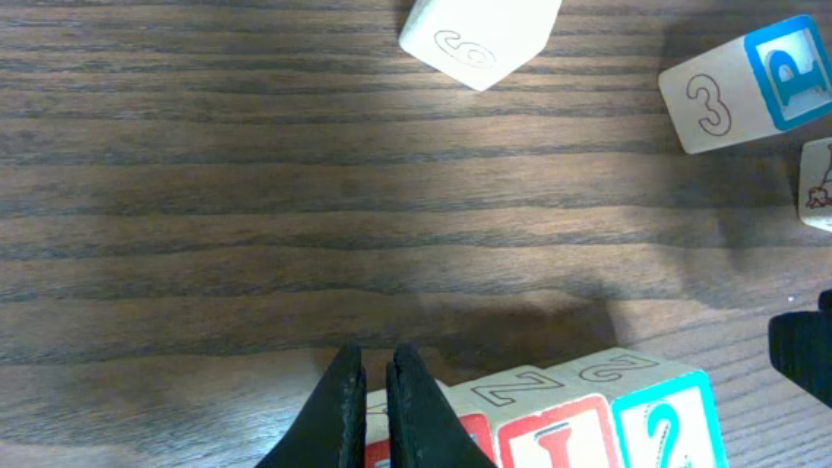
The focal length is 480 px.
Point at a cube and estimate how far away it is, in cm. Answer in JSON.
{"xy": [657, 389], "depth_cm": 11.3}
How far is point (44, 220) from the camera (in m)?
0.110
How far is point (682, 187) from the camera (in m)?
0.158
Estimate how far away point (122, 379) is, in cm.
11.1
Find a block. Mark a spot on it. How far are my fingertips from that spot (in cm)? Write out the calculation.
Where the fingertips would meet: at (368, 373), depth ≈ 9.5 cm
Block: at (752, 89), depth ≈ 13.3 cm
Ahead = object depth − fingertip depth = 13.3 − 9.5 = 3.8 cm
Right of the fingertips ≈ 10.8 cm
Down from the fingertips ≈ -6.6 cm
Straight-line distance = √(ahead² + right² + down²) = √(3.8² + 10.8² + (-6.6)²) = 13.2 cm
